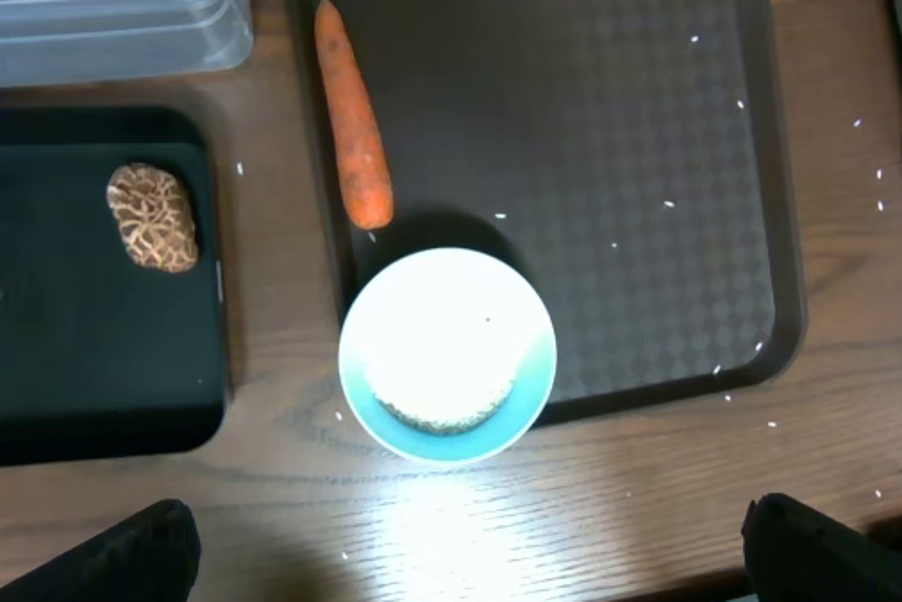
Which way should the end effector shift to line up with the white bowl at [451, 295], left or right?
left
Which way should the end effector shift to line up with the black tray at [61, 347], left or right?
left
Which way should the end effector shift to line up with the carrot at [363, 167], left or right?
left
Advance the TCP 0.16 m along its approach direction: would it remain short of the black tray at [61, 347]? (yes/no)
yes
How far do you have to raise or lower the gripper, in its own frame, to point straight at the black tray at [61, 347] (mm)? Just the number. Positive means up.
-88
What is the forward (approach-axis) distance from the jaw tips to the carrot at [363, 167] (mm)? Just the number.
263
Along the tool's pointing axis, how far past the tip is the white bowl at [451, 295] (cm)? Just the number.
25.0
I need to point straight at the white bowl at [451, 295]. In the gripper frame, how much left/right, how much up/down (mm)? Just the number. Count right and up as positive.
-13, -67
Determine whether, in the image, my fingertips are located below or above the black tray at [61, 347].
below
